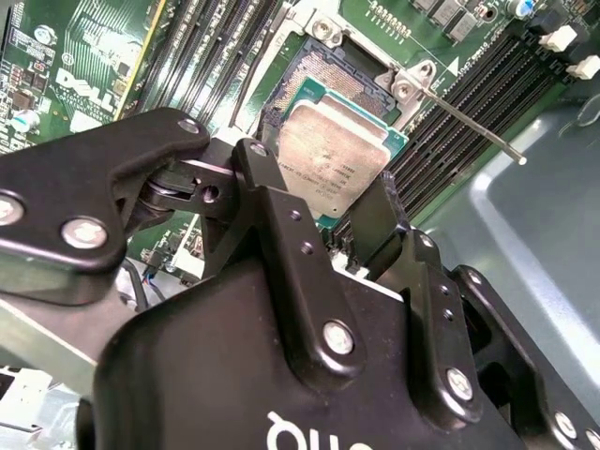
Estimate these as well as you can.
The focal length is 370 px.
Given the surface at (x=415, y=83) and the surface at (x=91, y=162), the farther one from the lens is the surface at (x=415, y=83).
Along the camera's viewing axis, the surface at (x=378, y=406) is 6.7 centimeters out.
The depth of the surface at (x=532, y=47) is 15.9 centimeters.
The segment joining the surface at (x=378, y=406) and the surface at (x=353, y=229) has a length of 9.3 centimeters.
The Euclidean distance from the surface at (x=91, y=162) to the surface at (x=223, y=26) measures 11.1 centimeters.
